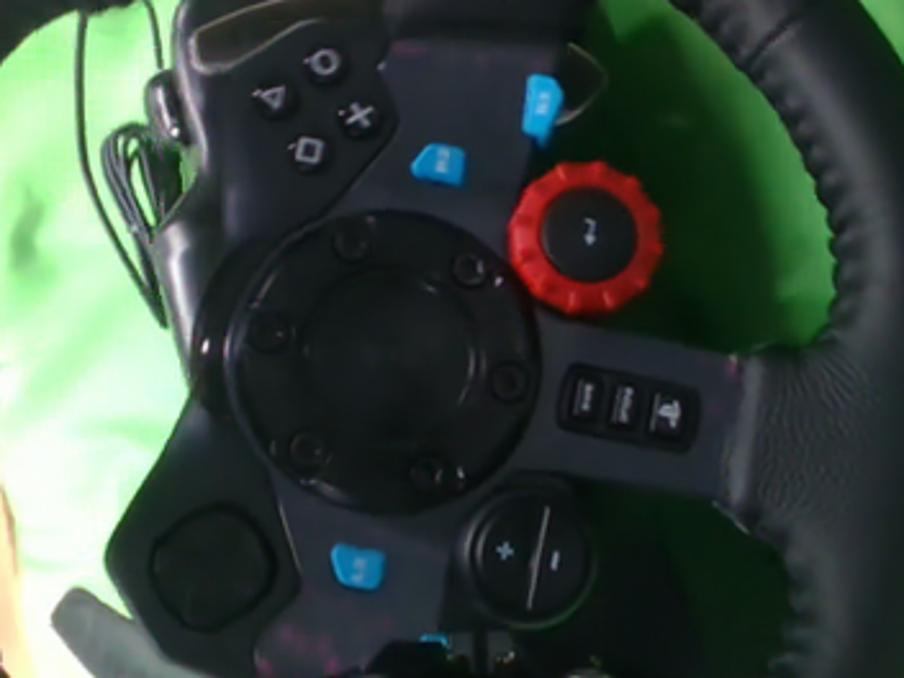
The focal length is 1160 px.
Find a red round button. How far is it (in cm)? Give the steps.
Location: (586, 245)
Opposite edges: (545, 178), (628, 302)
Apparent span = sqrt((628 - 545)**2 + (302 - 178)**2) = 149 px
Real span ~ 3.4 cm
Distance = focal length * real span / apparent span = 1160 * 3.4 / 149 = 26.5 cm
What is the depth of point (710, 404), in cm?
27.0
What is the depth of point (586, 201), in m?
0.268
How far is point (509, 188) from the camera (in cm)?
27.2
